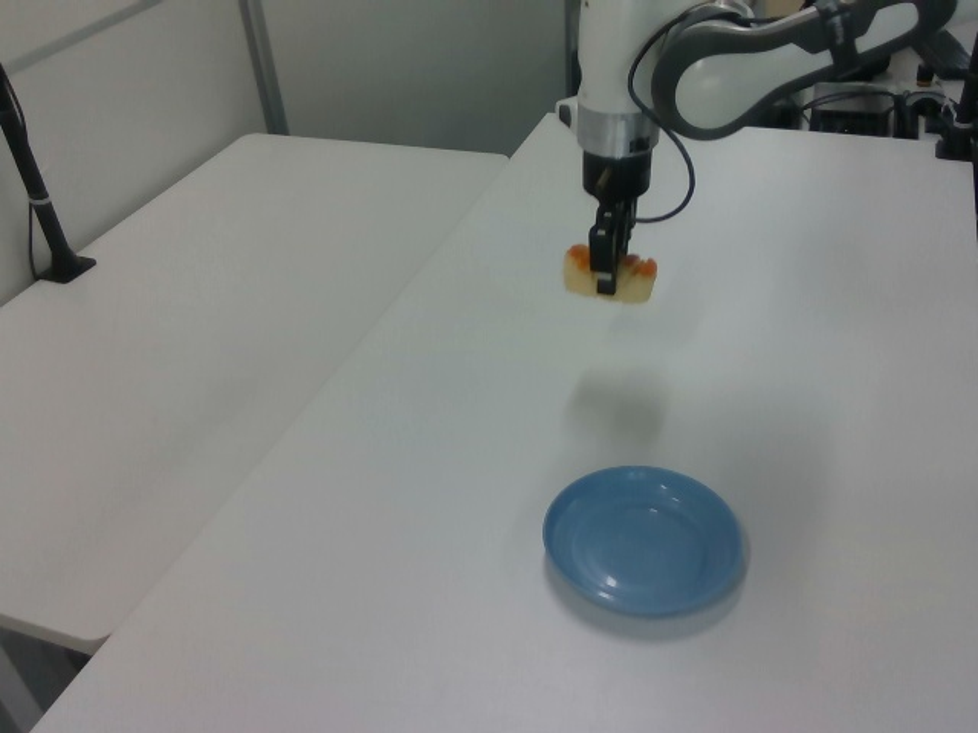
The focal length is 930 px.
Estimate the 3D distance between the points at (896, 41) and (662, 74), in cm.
19.8
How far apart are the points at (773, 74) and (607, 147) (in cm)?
19.7
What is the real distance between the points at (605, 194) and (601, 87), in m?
0.119
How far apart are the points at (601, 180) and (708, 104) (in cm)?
18.9
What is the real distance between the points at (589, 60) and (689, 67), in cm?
13.4
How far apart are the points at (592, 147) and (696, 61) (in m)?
0.177
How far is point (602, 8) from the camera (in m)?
0.885
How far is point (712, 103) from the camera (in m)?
0.827
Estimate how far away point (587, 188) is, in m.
1.019
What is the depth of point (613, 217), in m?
1.017
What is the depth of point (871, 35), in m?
0.796
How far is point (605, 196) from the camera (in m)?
1.006
